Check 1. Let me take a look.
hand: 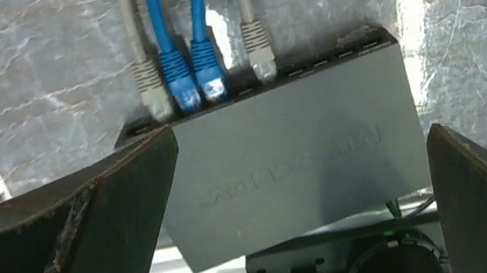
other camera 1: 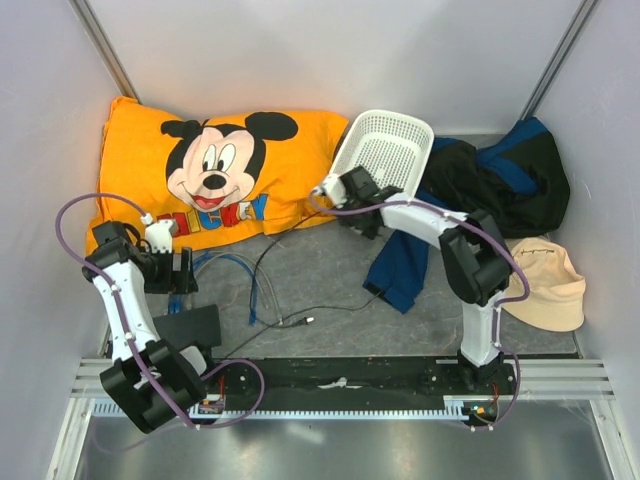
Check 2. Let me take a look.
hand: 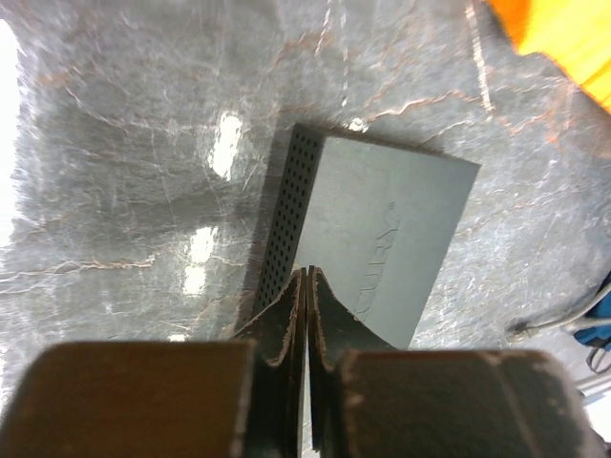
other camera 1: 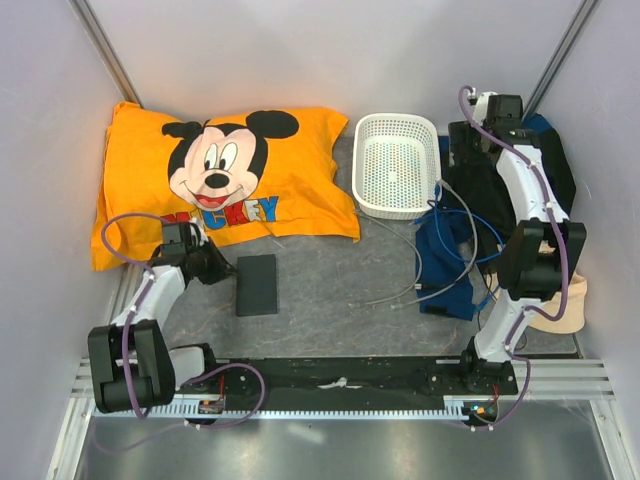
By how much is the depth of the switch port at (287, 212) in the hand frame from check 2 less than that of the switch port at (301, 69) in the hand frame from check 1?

9.0 centimetres.

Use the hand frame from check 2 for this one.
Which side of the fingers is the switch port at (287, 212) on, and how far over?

Left 0.8 centimetres.

